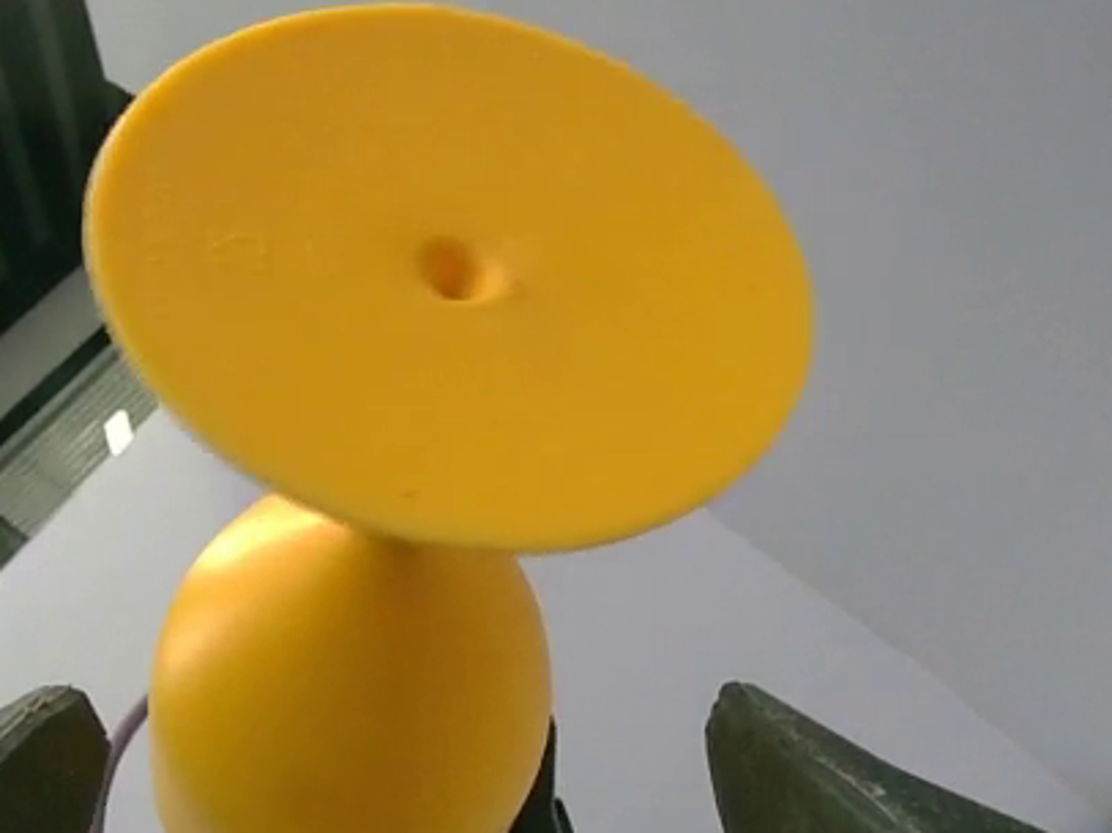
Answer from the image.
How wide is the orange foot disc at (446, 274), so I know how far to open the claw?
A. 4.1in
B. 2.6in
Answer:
B
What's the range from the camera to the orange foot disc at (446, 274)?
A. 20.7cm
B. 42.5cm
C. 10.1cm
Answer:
C
